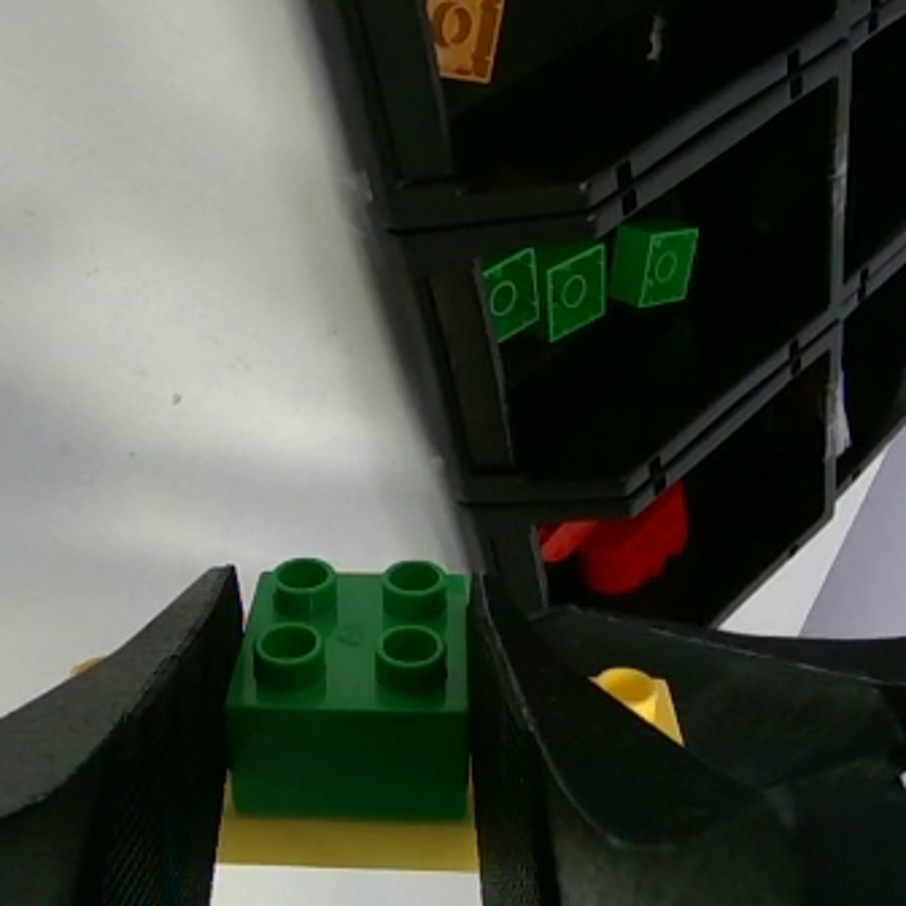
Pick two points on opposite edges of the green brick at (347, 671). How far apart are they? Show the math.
Actual size ~ 3.4 cm
Endpoints: (347, 572), (347, 818)
Apparent size = 818 - 572 = 246 px
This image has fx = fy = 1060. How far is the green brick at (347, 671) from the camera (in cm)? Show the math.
Depth = focal length * actual size / apparent size = 1060 * 3.4 / 246 = 14.7 cm
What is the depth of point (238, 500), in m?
0.374
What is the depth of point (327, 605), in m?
0.146
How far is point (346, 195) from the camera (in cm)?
35.7
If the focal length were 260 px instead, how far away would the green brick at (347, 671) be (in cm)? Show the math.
Depth = focal length * actual size / apparent size = 260 * 3.4 / 246 = 3.6 cm
